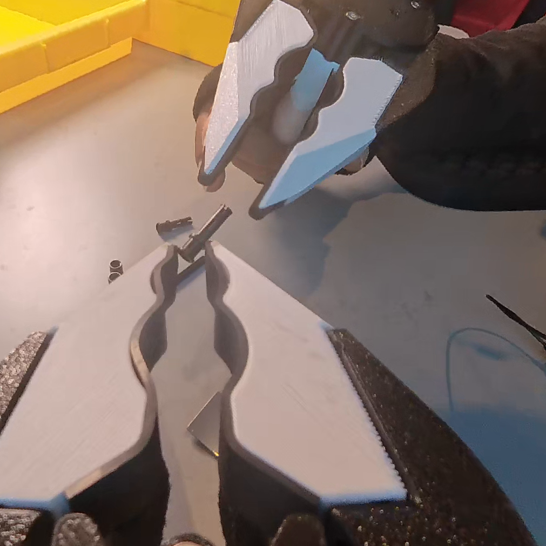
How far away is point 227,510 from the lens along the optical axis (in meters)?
0.17

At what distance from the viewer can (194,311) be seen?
0.23 m

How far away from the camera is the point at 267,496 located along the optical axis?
69 millimetres

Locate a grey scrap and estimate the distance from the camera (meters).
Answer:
(208, 426), 0.187 meters

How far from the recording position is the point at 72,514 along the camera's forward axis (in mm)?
55

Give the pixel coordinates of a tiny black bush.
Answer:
(115, 267)

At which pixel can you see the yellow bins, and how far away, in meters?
(29, 17), 0.470 meters

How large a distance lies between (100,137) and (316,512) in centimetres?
34.0

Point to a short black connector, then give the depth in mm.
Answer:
[174, 223], 273 mm

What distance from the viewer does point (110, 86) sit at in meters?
0.40

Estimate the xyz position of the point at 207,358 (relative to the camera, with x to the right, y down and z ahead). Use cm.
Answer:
(-3.5, 4.4, 21.5)

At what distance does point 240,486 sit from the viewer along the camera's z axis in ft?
0.24

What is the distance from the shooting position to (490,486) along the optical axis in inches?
2.79

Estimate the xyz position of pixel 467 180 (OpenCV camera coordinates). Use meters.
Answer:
(0.133, -0.065, 0.345)

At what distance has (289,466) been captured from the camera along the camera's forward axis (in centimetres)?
6.8

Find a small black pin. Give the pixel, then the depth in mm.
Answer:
(206, 229), 159 mm
